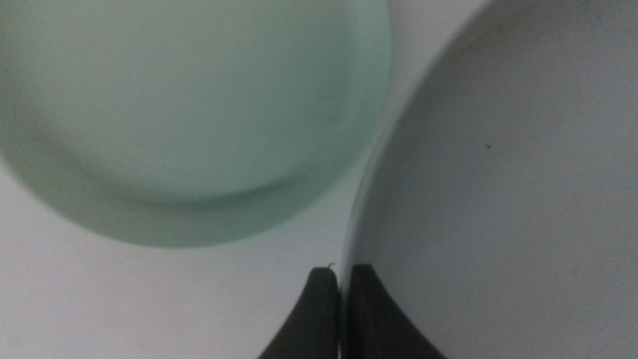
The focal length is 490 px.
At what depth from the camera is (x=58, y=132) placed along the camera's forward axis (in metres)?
0.239

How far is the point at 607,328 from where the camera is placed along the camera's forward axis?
176mm

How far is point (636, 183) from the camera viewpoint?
0.175 m

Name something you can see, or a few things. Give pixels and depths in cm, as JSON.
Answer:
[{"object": "grey bowl", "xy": [521, 202], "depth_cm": 16.6}, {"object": "green bowl", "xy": [181, 104], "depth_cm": 24.7}]

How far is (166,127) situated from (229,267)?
7.7 cm

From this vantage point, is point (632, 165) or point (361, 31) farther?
point (361, 31)

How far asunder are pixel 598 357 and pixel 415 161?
0.100m

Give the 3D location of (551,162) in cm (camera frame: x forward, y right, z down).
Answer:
(16.8, 8.0, -0.6)

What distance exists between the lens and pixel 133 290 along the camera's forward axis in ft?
0.802

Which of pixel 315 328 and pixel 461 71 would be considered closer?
pixel 315 328

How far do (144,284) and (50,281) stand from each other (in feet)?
0.143

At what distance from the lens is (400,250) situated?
0.158 metres

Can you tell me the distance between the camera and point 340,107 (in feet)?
0.848

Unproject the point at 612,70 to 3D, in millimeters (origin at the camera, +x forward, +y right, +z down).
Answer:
(173, 104, -39)

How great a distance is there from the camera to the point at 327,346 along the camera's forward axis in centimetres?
8.3

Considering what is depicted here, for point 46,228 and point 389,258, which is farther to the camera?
point 46,228

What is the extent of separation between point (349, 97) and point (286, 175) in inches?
2.10

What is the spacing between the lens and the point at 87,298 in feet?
0.792
